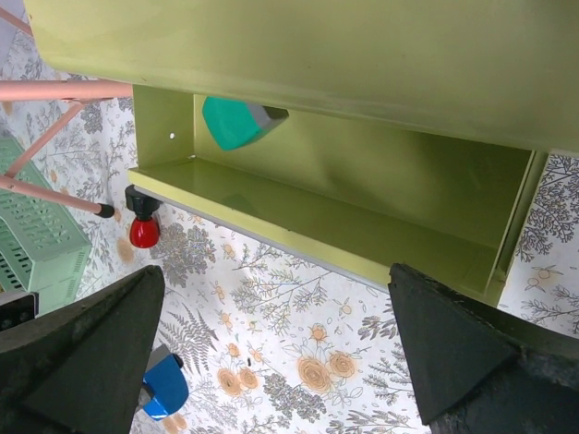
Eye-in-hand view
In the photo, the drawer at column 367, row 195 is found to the right of the gripper.
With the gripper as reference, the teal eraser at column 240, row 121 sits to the left.
